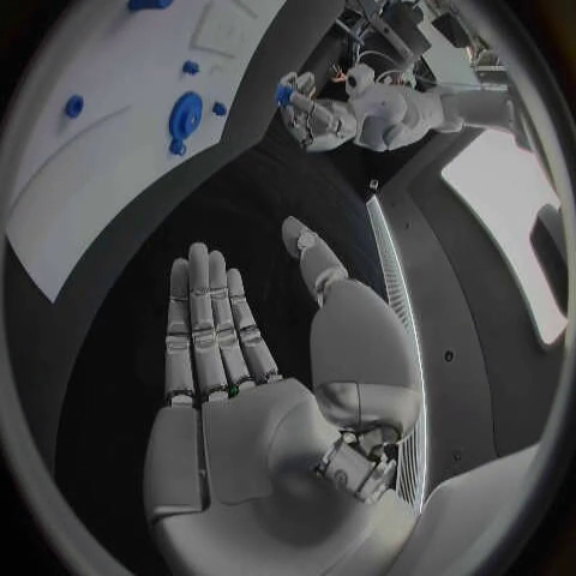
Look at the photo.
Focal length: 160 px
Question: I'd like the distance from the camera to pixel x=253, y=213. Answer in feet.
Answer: 2.8 feet

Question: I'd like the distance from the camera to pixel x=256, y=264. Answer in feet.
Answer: 2.4 feet

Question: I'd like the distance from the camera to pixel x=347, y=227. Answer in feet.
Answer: 5.3 feet

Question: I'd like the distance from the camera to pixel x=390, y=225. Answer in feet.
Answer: 7.1 feet

